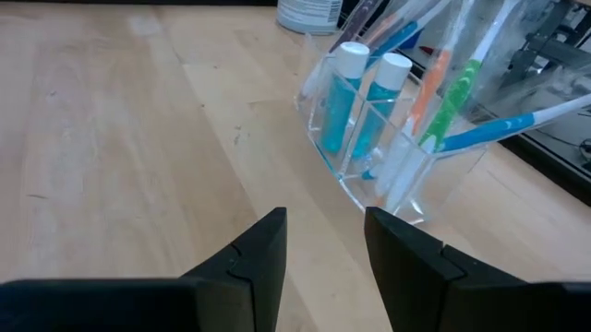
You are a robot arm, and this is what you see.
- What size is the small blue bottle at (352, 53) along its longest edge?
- I'd say 9.3 cm.
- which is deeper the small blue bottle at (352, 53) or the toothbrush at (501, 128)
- The small blue bottle lies farther out.
